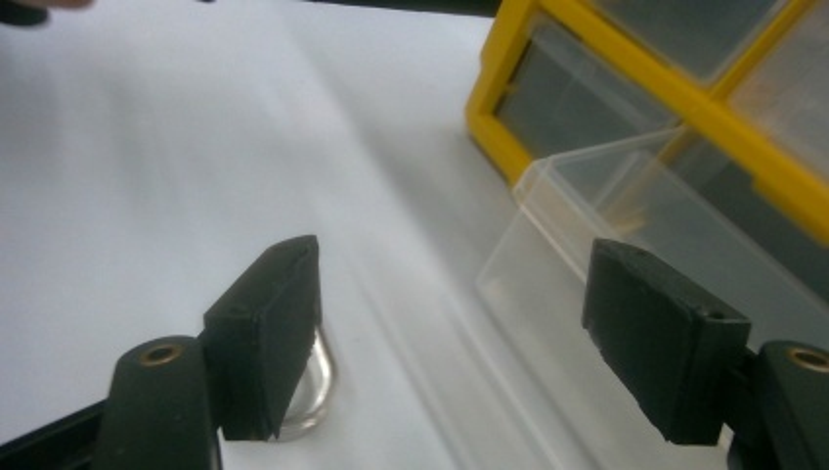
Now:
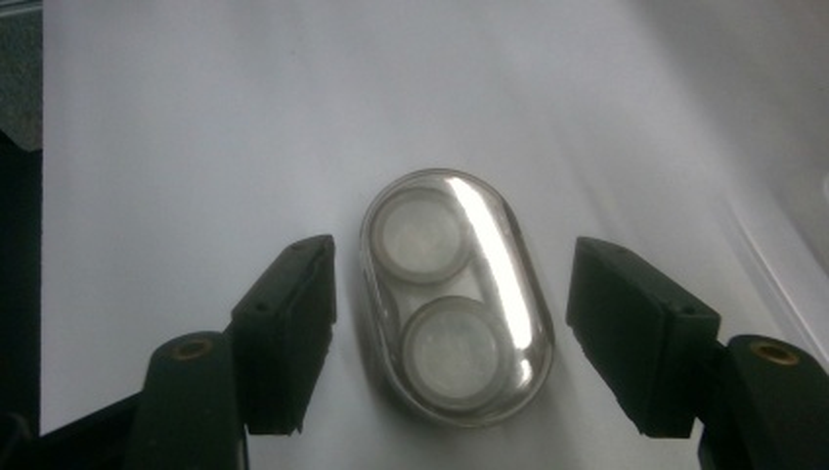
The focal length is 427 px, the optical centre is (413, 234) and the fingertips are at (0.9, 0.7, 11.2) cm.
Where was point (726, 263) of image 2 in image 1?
[451, 339]
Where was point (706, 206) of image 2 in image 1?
[438, 304]
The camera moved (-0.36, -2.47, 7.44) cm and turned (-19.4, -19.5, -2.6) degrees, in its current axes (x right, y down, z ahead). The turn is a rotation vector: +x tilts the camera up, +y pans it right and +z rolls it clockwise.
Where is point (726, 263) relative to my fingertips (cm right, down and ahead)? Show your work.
Match in image 1: (451, 339)
Lens distortion: small
Corrected for the turn = (451, 339) rotated by (19.4, 19.5, 2.6) degrees = (605, 199)
Shift in x = 605 − 726 = -121 px
Pixels from centre = 605 − 413 = 192 px
Depth = (focal length × move right − pixels from centre × move ahead) / shift = (427 × (-0.36) − 192 × 7.44) / (-121) = (-153.72 − 1428.48) / (-121) = -1582.2 / (-121) = 13.1 cm
Right of the camera = (x − centre x) × depth / focal length = (726 − 413) × 13.1 / 427 = 9.6 cm
Down from the camera = (y − centre y) × depth / focal length = (263 − 234) × 13.1 / 427 = 0.9 cm
From the fingertips = (right, down, depth) − fingertips = (9.6, 0.9, 13.1) − (0.9, 0.7, 11.2) = (8.7, 0.2, 1.9) cm
Between the fingers? no
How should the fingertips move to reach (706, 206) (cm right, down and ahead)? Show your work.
Match in image 1: (438, 304)
Lens distortion: small
Corrected for the turn = (438, 304) rotated by (19.4, 19.5, 2.6) degrees = (594, 161)
Shift in x = 594 − 706 = -112 px
Pixels from centre = 594 − 413 = 181 px
Depth = (focal length × move right − pixels from centre × move ahead) / shift = (427 × (-0.36) − 181 × 7.44) / (-112) = (-153.72 − 1346.64) / (-112) = -1500.36 / (-112) = 13.4 cm
Right of the camera = (x − centre x) × depth / focal length = (706 − 413) × 13.4 / 427 = 9.2 cm
Down from the camera = (y − centre y) × depth / focal length = (206 − 234) × 13.4 / 427 = -0.9 cm
From the fingertips = (right, down, depth) − fingertips = (9.2, -0.9, 13.4) − (0.9, 0.7, 11.2) = (8.3, -1.6, 2.2) cm
Between the fingers? no
